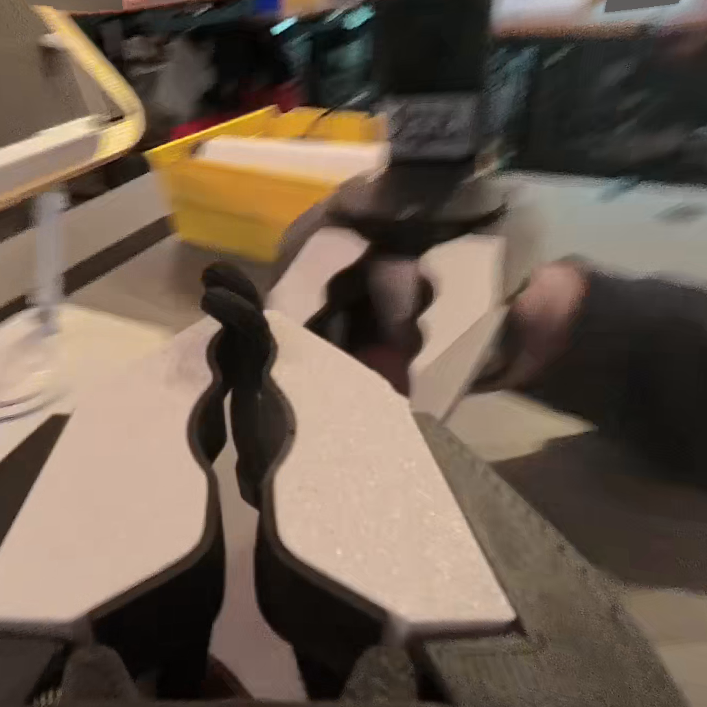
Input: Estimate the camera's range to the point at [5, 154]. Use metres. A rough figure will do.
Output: approx. 0.28 metres
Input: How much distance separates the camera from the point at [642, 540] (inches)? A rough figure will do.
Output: approx. 13 inches
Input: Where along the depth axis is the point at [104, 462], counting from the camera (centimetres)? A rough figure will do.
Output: approx. 8 centimetres
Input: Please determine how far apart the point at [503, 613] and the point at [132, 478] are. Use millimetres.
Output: approx. 51 millimetres
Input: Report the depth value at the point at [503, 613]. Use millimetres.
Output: approx. 68 millimetres
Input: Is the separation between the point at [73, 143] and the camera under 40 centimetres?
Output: yep
